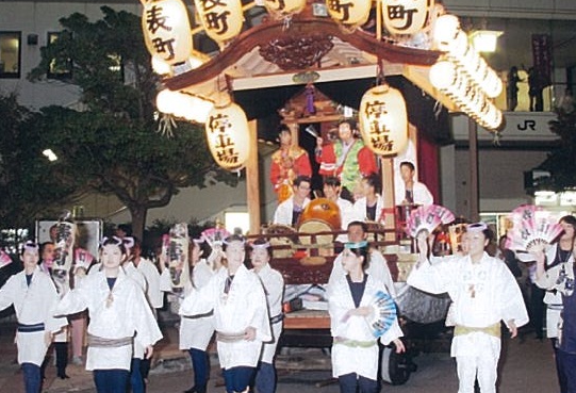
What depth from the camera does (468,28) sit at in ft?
44.3

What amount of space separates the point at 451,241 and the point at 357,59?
2753mm

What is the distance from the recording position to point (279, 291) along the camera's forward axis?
9.17 metres

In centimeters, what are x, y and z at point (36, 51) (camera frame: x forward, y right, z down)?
(2659, -791, -456)

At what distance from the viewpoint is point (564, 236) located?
27.6 feet

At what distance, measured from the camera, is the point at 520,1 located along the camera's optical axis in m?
25.1

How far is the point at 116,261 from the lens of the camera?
7.37 meters

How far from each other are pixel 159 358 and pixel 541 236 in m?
6.75

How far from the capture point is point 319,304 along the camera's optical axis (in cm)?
1074

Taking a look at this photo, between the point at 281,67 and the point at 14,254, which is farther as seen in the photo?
the point at 14,254

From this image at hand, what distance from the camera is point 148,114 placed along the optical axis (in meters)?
19.6

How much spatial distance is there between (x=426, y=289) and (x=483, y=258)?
1.96 feet

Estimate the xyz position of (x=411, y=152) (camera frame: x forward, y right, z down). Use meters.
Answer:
(11.77, 1.73, -0.61)

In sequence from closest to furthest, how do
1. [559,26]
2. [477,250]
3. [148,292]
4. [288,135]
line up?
[477,250] < [148,292] < [288,135] < [559,26]

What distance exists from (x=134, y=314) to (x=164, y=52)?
4.70 metres

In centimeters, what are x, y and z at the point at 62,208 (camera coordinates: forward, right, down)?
(2043, -542, 28)

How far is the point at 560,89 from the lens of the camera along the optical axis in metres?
28.3

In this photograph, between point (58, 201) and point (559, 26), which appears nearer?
point (58, 201)

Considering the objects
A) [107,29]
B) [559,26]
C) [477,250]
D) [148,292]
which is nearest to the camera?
[477,250]

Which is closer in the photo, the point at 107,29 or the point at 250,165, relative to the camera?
the point at 250,165

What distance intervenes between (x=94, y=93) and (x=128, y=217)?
717 centimetres

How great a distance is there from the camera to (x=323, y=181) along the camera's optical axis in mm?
13334

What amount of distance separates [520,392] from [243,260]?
3849 millimetres
